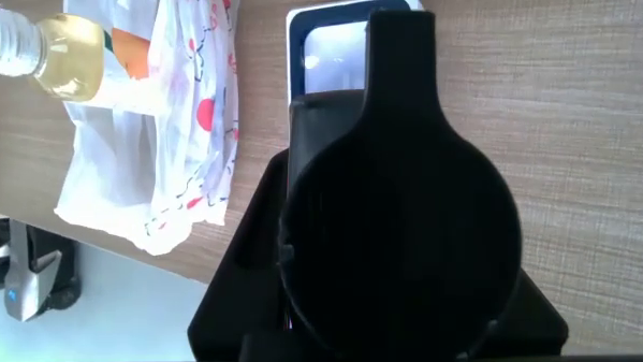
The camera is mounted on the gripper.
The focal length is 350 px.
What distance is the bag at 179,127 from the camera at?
Around 29.8 centimetres.
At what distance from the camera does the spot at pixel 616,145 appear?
Around 23.4 centimetres.
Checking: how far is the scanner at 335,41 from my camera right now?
Around 24.6 centimetres.
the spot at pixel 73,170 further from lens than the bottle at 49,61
Yep.
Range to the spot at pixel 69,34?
Around 24.1 centimetres.
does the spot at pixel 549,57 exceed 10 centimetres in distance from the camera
Yep.
